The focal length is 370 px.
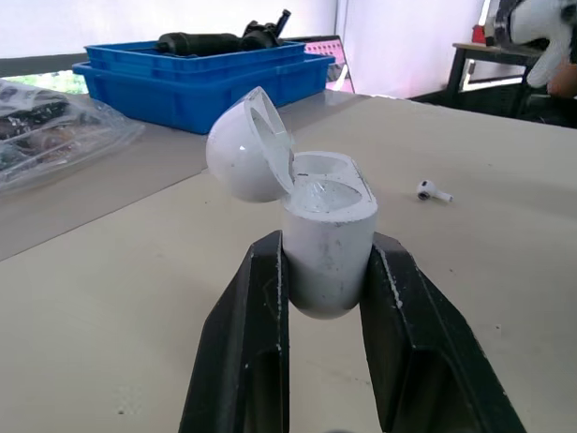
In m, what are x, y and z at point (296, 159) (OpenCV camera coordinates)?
(0.002, -0.014, 0.093)

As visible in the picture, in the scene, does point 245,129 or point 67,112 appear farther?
point 67,112

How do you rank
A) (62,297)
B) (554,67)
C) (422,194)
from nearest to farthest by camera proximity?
(62,297) < (554,67) < (422,194)

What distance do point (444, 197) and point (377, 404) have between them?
0.849ft

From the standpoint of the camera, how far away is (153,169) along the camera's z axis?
0.34 meters

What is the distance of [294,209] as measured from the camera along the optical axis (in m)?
0.08

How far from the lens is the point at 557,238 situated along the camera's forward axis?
25.7 centimetres

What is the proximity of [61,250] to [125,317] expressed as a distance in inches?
3.23

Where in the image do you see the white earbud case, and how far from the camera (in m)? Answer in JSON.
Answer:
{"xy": [329, 242], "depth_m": 0.073}

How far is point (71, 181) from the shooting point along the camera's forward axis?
0.31m

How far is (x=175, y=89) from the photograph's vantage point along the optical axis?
0.41 metres

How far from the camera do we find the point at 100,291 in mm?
197

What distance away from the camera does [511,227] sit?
0.27 meters

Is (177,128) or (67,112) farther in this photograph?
(177,128)

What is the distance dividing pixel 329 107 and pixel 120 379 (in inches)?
20.19

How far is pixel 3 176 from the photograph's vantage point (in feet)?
0.92

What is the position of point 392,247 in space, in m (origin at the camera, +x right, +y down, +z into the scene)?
(0.023, 0.007, 0.081)

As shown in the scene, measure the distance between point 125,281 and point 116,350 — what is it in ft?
0.16
